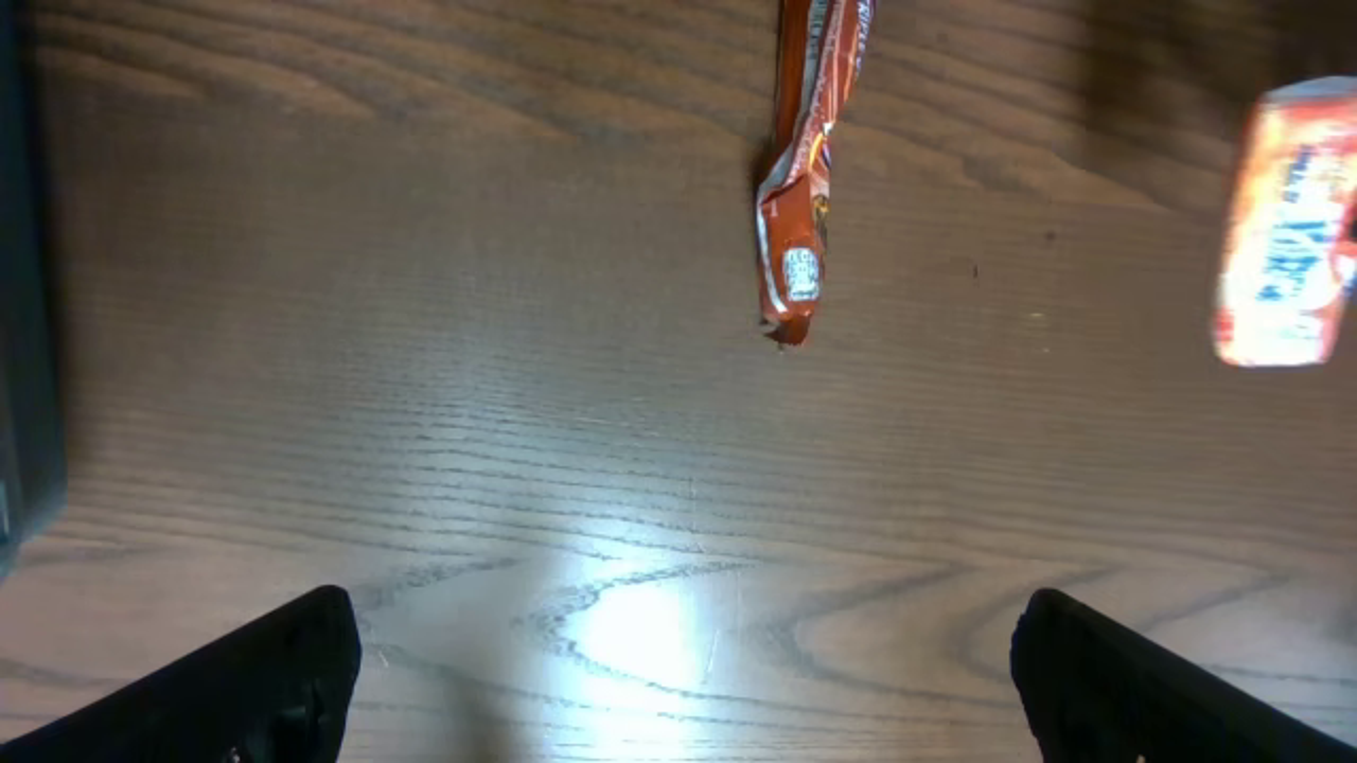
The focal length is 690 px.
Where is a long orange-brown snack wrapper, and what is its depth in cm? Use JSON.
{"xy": [802, 94], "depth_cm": 25.5}
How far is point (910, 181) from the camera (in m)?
0.294
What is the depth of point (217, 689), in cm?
6.8
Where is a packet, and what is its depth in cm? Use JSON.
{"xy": [1288, 265], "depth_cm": 19.0}
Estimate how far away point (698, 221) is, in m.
0.286
